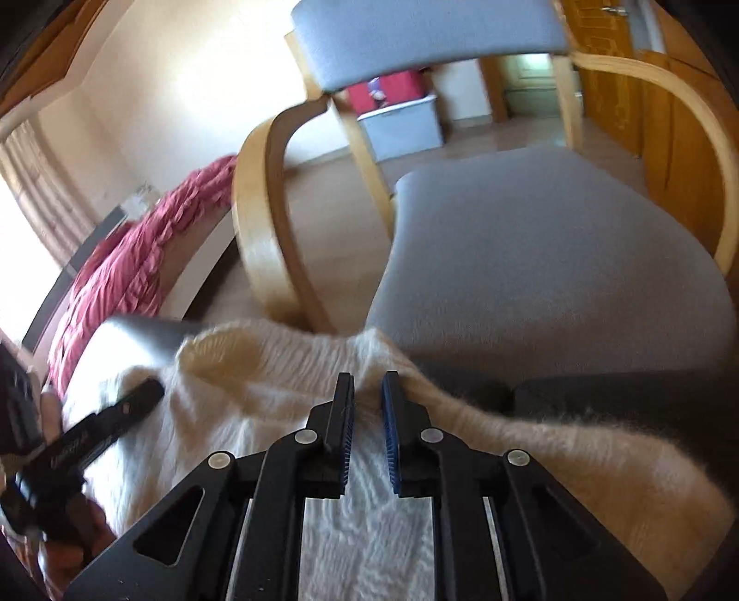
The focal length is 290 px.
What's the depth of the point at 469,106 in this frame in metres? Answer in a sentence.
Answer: The z-distance from the camera to the point at 469,106 is 1.57 meters.
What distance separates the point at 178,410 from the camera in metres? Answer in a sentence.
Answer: In camera coordinates, the point at 178,410 has a depth of 0.14 meters.
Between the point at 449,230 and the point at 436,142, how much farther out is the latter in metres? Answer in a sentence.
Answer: The range offset of the point at 436,142 beyond the point at 449,230 is 1.23 meters.
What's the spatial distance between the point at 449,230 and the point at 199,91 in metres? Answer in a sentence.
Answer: A straight line from the point at 449,230 to the point at 199,91 would be 2.78 meters long.
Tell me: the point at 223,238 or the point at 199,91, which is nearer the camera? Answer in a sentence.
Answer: Between the point at 223,238 and the point at 199,91, the lens is nearest to the point at 223,238.
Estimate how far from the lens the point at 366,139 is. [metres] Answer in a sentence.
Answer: Relative to the camera, the point at 366,139 sits at a depth of 0.44 meters.
